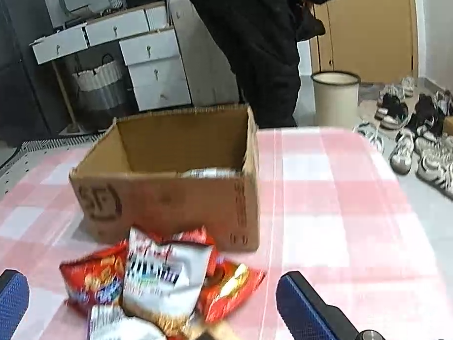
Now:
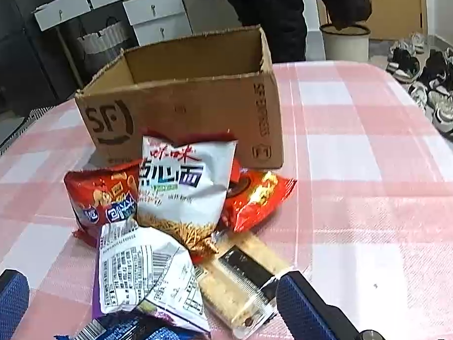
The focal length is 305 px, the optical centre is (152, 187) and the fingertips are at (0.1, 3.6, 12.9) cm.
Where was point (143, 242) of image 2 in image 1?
[127, 334]
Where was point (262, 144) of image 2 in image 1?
[240, 232]
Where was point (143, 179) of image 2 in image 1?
[128, 271]
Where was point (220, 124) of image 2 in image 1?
[201, 213]
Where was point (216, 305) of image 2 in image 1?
out of view
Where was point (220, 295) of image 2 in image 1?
out of view
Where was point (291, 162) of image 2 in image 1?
[266, 247]
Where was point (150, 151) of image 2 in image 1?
[136, 246]
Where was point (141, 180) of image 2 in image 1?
[127, 271]
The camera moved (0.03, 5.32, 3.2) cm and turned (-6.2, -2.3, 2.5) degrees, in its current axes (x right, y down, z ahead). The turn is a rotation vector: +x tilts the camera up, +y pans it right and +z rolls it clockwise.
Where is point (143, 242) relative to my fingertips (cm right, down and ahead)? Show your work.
Same point in image 1: (127, 334)
Lens distortion: too large to triangulate
Estimated depth: about 20.7 cm
Right of the camera = (x - centre x) * depth / focal length = (143 - 152) * 20.7 / 305 = -0.6 cm
Down from the camera = (y - centre y) * depth / focal length = (242 - 187) * 20.7 / 305 = 3.7 cm
From the fingertips = (right, down, depth) - fingertips = (-0.6, 3.7, 20.7) - (0.1, 3.6, 12.9) = (-0.7, 0.1, 7.8) cm
Between the fingers? no
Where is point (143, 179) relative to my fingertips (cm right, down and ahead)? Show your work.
Same point in image 1: (128, 271)
Lens distortion: small
With the camera's turn undone = (128, 271) rotated by (6.2, 2.3, -2.5) degrees = (144, 237)
Parallax in y = 237 - 179 = 58 px
Pixels from centre = 237 - 187 = 50 px
Depth = (focal length * move down - pixels from centre * move ahead) / parallax = (305 * 5.32 - 50 * 3.2) / 58 = (1622.6 - 160) / 58 = 1462.6 / 58 = 25.2 cm
Right of the camera = (x - centre x) * depth / focal length = (143 - 152) * 25.2 / 305 = -0.7 cm
Down from the camera = (y - centre y) * depth / focal length = (179 - 187) * 25.2 / 305 = -0.7 cm
From the fingertips = (right, down, depth) - fingertips = (-0.7, -0.7, 25.2) - (0.1, 3.6, 12.9) = (-0.8, -4.3, 12.3) cm
Between the fingers? no
